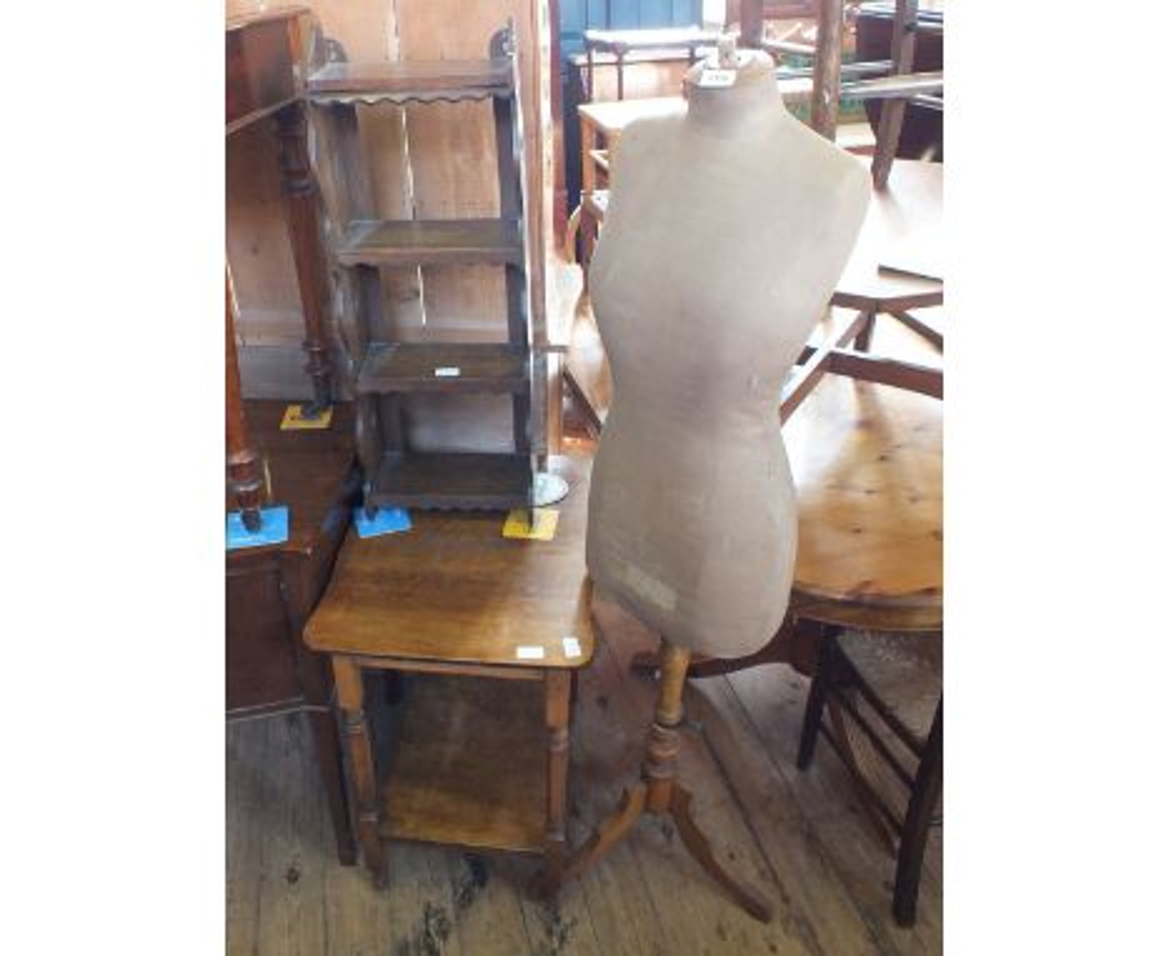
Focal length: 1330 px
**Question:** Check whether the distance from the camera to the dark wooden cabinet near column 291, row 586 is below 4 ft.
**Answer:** no

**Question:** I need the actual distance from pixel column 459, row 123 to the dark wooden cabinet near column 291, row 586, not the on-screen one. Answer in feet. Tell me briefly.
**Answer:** Close to 3 ft.

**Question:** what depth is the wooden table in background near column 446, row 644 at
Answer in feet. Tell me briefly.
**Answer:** I'd say 7 ft.

